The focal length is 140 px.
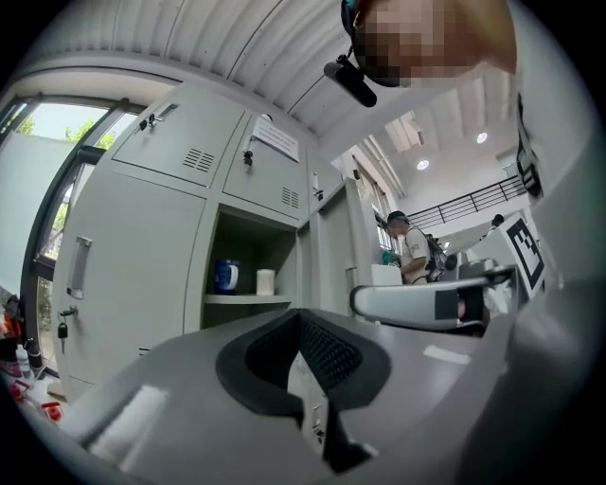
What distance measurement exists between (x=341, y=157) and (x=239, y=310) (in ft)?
8.603

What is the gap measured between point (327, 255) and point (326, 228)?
5.9cm

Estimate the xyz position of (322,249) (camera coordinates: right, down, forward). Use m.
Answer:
(0.044, 0.018, 0.291)

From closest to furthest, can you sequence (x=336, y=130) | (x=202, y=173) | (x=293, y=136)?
(x=202, y=173)
(x=293, y=136)
(x=336, y=130)

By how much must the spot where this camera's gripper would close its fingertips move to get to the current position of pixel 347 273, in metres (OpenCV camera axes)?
(0.069, 0.000, 0.114)

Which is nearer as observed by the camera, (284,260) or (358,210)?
(358,210)

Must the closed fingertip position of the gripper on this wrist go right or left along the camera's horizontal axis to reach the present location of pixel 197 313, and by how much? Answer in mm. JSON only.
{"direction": "left", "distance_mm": 200}

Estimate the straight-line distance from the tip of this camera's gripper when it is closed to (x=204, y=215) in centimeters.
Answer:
28.9

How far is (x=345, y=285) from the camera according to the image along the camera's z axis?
224mm

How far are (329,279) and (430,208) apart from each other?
712.7 cm

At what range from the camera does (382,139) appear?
3808 millimetres

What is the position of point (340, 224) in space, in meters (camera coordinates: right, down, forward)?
(0.073, -0.030, 0.260)

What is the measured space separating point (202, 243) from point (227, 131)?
369 millimetres

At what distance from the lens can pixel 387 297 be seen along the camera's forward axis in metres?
0.085

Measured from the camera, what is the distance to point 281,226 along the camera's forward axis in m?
0.424

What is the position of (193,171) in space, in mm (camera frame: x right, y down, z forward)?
(-252, -162, 270)

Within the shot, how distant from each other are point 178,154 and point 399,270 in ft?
4.103

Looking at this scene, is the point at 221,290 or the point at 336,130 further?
the point at 336,130

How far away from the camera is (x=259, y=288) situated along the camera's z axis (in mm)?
393

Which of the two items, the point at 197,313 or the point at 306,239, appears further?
the point at 306,239

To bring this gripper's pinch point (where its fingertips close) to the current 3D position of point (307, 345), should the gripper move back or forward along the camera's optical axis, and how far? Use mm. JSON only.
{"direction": "back", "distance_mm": 19}

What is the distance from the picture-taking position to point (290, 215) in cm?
43.6

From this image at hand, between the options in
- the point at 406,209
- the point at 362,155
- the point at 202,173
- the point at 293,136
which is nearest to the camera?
the point at 202,173

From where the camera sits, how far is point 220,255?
1.842ft

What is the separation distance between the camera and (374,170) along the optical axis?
15.514 ft

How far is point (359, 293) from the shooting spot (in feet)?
0.328

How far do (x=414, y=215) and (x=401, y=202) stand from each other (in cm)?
88.0
